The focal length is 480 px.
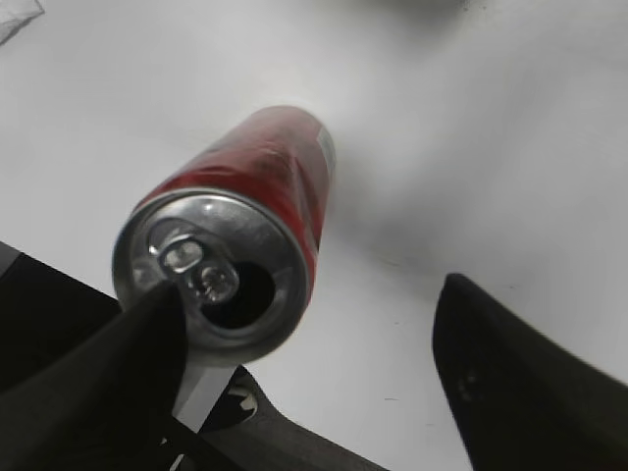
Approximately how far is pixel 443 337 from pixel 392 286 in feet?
0.58

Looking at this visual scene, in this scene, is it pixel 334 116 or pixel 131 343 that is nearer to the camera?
pixel 131 343

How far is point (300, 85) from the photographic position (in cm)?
25.5

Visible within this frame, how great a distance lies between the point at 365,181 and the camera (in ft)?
0.89

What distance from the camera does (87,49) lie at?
25.6 centimetres

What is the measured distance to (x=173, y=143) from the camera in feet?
0.89

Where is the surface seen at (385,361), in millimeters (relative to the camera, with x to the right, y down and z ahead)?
(44, 93, 310)

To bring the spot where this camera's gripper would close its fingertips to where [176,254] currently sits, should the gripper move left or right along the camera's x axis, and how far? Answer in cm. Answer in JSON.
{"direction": "left", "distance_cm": 3.7}

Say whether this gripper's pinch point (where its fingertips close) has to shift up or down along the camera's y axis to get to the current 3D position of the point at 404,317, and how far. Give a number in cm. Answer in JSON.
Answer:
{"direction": "down", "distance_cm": 3.6}

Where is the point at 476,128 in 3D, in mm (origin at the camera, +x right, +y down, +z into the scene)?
(85, -47, 256)

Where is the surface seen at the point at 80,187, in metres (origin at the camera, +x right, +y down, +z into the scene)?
(-0.137, -0.017, 0.283)

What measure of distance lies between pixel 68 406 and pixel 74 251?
0.26 m

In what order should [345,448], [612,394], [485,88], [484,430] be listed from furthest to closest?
[345,448] → [485,88] → [484,430] → [612,394]

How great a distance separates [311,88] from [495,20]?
0.10 m

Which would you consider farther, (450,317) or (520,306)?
(520,306)

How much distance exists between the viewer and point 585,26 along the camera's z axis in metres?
0.24

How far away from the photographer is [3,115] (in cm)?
27.2

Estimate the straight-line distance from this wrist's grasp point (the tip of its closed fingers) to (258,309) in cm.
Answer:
2.1

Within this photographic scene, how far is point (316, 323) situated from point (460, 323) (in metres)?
0.21

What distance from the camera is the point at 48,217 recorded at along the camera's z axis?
11.46 inches

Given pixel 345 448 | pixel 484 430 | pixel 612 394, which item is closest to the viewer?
pixel 612 394

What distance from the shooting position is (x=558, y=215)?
10.57 inches

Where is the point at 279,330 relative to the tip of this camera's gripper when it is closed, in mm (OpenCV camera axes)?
(-9, 7, 17)

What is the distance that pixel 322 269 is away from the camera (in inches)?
11.44

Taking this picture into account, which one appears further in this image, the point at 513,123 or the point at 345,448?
the point at 345,448

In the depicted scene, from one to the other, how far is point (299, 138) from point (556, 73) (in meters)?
0.14

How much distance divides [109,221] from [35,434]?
245 mm
